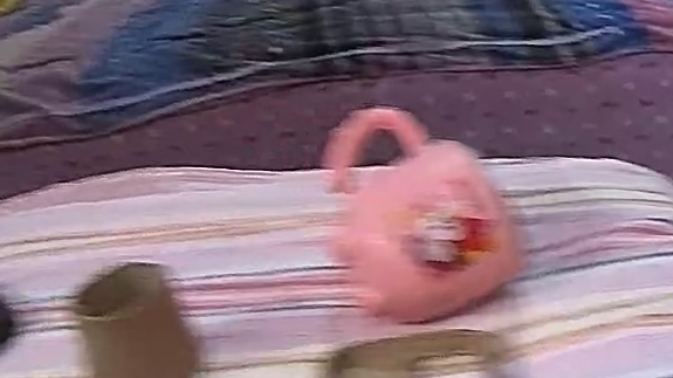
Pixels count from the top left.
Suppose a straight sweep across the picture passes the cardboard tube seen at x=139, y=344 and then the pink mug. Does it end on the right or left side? right
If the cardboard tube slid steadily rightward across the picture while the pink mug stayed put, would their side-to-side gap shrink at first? yes
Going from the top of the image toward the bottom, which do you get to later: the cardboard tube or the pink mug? the cardboard tube
